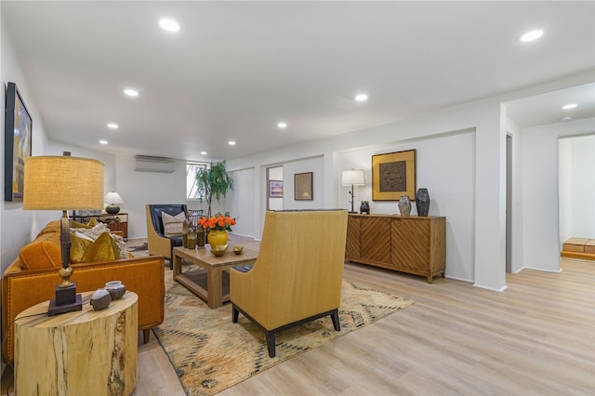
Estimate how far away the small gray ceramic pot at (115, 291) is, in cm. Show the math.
Edges: (109, 281), (119, 299)
True span ≈ 11.8 cm
Span in the image = √((119 − 109)² + (299 − 281)²) = 21 px
Focal length ≈ 270 px
Distance = focal length × true span ÷ span in the image = 270 × 11.8 ÷ 21 = 151.7 cm
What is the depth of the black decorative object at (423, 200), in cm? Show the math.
Edges: (422, 187), (422, 216)
True span ≈ 42.2 cm
Span in the image = 216 − 187 = 29 px
Distance = focal length × true span ÷ span in the image = 270 × 42.2 ÷ 29 = 392.9 cm
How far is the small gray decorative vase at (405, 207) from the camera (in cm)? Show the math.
Edges: (404, 195), (404, 216)
True span ≈ 32.0 cm
Span in the image = 216 − 195 = 21 px
Distance = focal length × true span ÷ span in the image = 270 × 32.0 ÷ 21 = 411.4 cm
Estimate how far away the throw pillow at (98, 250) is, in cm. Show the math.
Edges: (70, 250), (118, 248)
True span ≈ 33.8 cm
Span in the image = √((118 − 70)² + (250 − 248)²) = 48 px
Distance = focal length × true span ÷ span in the image = 270 × 33.8 ÷ 48 = 190.1 cm
